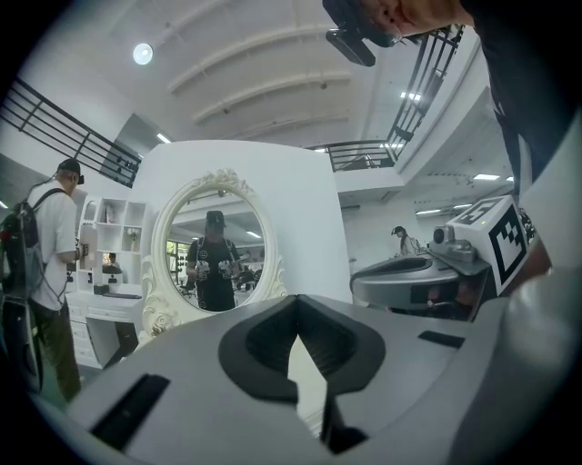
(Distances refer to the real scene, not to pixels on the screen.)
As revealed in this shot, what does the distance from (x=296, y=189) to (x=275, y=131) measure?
4884mm

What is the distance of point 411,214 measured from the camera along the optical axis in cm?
341.6

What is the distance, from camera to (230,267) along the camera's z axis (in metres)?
0.61

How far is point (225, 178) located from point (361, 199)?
3.45 meters

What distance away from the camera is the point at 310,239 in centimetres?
98.7

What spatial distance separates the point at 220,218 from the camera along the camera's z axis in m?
0.64

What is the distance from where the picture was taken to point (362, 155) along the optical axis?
2.92 meters

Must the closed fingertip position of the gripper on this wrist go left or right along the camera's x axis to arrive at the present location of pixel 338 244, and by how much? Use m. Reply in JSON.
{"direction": "right", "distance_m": 0.343}

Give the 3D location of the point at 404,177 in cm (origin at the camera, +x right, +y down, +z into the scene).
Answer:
(234.4, -107.2, 226.0)

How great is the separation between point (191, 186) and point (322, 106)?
528.8 cm

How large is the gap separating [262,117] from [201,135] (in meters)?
2.26

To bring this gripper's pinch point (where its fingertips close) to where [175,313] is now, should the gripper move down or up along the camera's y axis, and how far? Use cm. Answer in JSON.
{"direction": "down", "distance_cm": 25.6}

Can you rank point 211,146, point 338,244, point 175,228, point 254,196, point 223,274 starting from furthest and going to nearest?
point 211,146 > point 338,244 > point 254,196 > point 223,274 > point 175,228

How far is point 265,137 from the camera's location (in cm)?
476.1

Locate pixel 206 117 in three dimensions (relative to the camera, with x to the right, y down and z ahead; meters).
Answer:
(-2.771, -3.700, 3.349)

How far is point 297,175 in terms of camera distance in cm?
112.9

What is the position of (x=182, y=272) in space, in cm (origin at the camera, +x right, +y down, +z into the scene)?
(-44.4, 17.6, 46.2)

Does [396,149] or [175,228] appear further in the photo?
[396,149]

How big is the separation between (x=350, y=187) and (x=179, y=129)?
5.11m

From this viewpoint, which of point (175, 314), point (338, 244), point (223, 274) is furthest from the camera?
point (338, 244)

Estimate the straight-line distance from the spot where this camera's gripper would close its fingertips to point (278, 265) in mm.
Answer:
593

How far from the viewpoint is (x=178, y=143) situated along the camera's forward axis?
171.2 centimetres

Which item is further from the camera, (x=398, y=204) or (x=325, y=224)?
(x=398, y=204)

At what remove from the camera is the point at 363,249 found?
3.44 metres

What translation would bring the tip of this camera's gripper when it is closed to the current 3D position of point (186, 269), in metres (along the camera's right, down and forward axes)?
(-0.443, 0.115, 0.372)

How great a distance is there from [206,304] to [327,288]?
746mm

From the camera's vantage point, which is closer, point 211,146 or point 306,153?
point 306,153
